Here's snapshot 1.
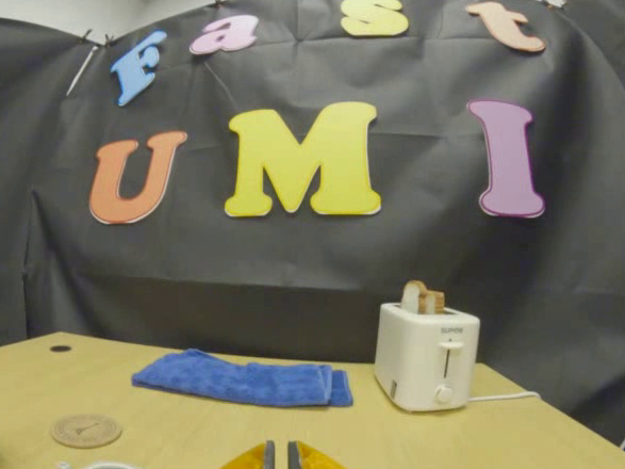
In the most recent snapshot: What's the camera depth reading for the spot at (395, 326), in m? 0.543
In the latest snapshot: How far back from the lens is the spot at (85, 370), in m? 0.525
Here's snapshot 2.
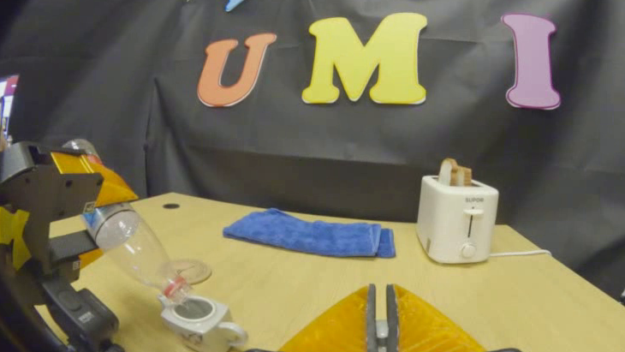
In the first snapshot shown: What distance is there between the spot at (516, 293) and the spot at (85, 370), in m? 0.896
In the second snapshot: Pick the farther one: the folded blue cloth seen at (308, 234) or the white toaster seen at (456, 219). folded blue cloth
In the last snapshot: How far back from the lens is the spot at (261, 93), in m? 0.869
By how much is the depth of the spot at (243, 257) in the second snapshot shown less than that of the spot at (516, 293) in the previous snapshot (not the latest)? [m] 0.138
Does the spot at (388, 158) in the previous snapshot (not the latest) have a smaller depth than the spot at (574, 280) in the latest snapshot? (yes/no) No
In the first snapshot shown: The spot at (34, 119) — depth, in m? 0.848
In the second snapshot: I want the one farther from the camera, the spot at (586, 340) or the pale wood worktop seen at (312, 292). pale wood worktop seen at (312, 292)
